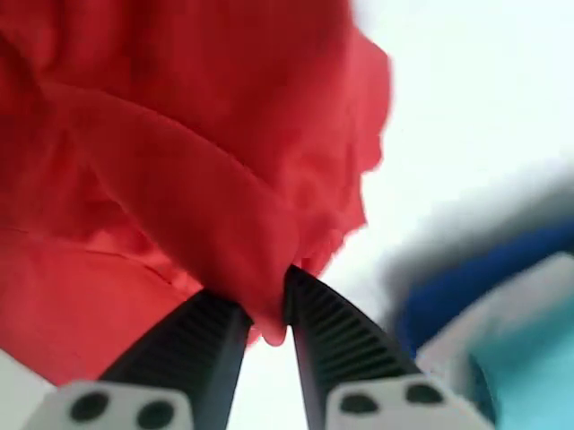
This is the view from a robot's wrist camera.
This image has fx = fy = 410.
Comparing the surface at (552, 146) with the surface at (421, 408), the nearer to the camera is the surface at (421, 408).
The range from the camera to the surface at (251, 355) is 22 centimetres.
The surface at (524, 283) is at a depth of 20 centimetres.
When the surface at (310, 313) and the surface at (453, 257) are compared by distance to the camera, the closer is the surface at (310, 313).
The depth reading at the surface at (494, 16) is 18 centimetres.
